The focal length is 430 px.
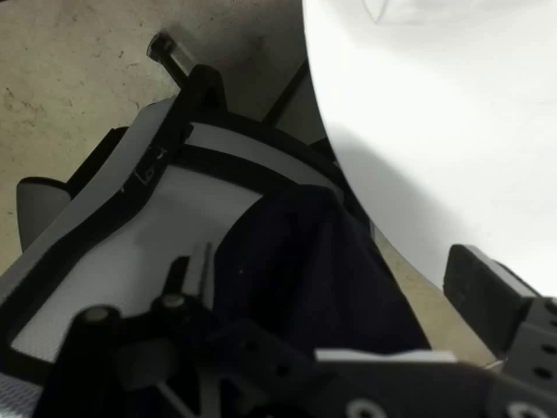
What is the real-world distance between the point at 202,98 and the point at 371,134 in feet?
1.408

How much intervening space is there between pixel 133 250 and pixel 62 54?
101.2 centimetres

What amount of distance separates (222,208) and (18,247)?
1.386 meters

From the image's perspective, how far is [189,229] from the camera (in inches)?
20.33

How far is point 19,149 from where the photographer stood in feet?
4.480

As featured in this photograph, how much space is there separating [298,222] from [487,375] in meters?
0.254

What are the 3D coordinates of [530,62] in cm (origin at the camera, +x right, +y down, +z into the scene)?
(21.8, -12.7, 38.8)

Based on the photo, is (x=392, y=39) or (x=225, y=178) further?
(x=225, y=178)

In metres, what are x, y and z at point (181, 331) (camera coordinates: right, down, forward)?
(-0.024, 0.030, 0.102)

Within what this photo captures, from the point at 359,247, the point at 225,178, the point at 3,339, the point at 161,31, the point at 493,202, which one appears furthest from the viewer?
the point at 161,31

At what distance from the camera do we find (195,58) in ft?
3.887

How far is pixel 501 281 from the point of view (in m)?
0.135

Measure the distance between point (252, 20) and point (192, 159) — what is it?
0.630m

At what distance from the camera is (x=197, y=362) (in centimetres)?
9.8

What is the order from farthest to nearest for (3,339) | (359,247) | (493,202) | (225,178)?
(225,178), (493,202), (359,247), (3,339)

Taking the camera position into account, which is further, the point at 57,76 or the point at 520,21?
the point at 57,76

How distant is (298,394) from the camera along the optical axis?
7.6 centimetres

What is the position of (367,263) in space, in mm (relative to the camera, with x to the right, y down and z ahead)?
(68, 42, 334)

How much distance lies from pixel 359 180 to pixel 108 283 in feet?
0.899

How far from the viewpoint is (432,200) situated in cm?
47.3

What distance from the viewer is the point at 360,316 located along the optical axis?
306 mm

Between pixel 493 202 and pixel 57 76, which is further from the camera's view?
pixel 57 76

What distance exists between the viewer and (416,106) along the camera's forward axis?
0.417 metres
